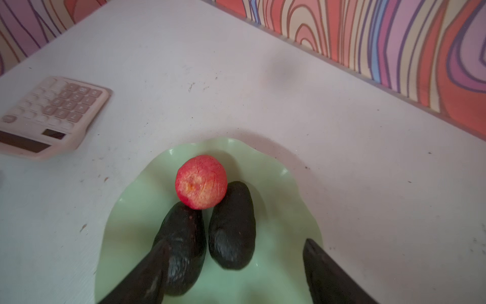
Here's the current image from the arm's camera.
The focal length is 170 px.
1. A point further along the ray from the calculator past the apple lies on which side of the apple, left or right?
right
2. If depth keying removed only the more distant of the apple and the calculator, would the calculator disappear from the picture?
yes
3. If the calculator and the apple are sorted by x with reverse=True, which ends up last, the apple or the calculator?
the calculator
